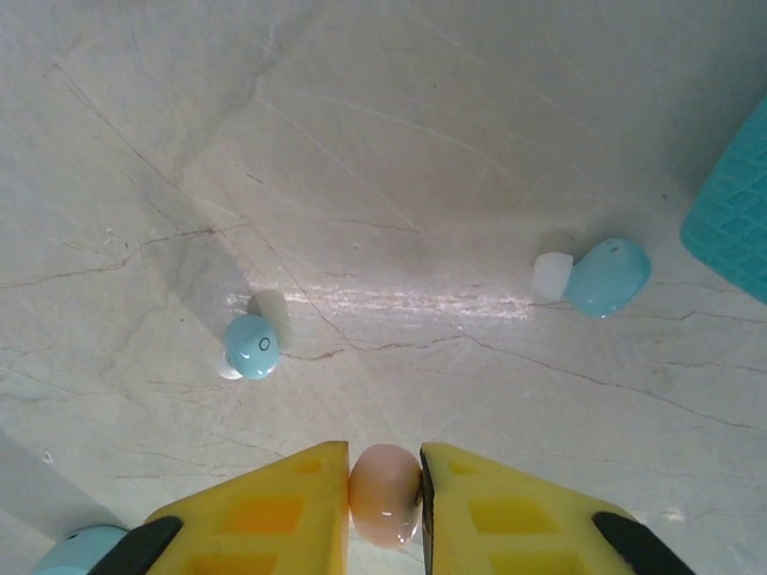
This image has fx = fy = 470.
After rotating the image a quarter turn to the left, would the teal earbud located at x=252, y=347 sit above or below the pink earbud located at x=384, y=495? Answer: below
Measuring in pixels up from the bottom edge of the photo, is the teal earbud located at x=252, y=347 at a greater height than the pink earbud located at x=384, y=495? Answer: yes
If a grayscale depth render shows close things white and distant things black, which would be whiter, the teal earbud located at x=252, y=347 or the pink earbud located at x=384, y=495? Answer: the pink earbud
Would a stick that only spans the distance from the camera to the pink earbud located at x=384, y=495 be long enough to touch the teal earbud located at x=252, y=347 from the camera? Answer: no
Which side of the pink earbud located at x=384, y=495 is the teal earbud located at x=252, y=347 not on, left or right? Answer: right
